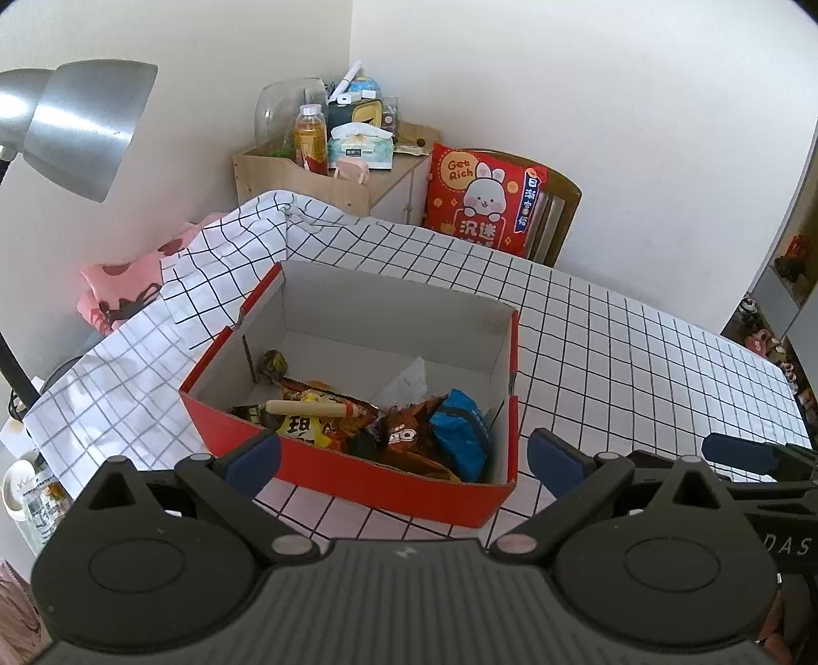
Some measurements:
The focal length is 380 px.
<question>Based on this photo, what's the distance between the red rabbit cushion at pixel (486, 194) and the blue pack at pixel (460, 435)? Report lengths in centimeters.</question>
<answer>91.3cm</answer>
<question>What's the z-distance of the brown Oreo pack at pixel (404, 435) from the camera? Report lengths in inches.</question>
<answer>12.3in</answer>
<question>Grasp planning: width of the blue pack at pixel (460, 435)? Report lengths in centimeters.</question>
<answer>4.5cm</answer>
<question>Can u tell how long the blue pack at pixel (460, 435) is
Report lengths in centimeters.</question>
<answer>7.3cm</answer>
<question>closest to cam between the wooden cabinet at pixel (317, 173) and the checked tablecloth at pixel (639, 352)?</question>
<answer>the checked tablecloth</answer>
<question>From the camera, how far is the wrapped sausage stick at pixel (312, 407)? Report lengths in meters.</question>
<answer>0.309m</answer>
